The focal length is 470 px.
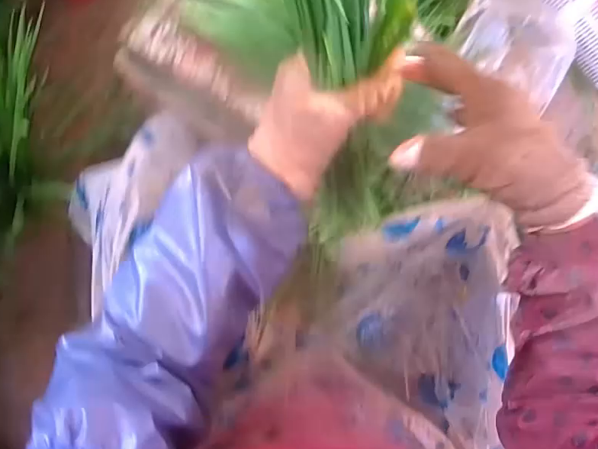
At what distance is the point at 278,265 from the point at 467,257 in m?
0.27

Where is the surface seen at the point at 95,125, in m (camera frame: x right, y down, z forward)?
(-0.412, -0.186, 0.868)

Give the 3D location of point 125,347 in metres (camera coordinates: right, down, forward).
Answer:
(-0.115, 0.086, 0.292)

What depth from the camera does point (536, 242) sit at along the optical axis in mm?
298

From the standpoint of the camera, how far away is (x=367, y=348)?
19.85 inches

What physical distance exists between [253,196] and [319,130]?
0.202ft

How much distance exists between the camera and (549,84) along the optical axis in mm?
1020

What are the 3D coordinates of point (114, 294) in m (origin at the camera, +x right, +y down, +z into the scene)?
(-0.130, 0.053, 0.313)

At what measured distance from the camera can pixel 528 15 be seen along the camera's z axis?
98.0 centimetres

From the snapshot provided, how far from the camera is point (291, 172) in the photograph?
1.026 ft

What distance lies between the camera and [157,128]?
1.937ft

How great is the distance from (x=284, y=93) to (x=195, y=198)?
0.09 m

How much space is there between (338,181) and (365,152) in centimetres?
3.8

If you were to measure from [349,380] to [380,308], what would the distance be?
0.13 m

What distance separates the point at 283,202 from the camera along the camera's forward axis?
1.031 feet

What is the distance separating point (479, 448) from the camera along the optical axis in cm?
41.4

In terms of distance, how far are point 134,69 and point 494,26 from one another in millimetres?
802

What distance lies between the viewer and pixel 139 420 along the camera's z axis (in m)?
0.24
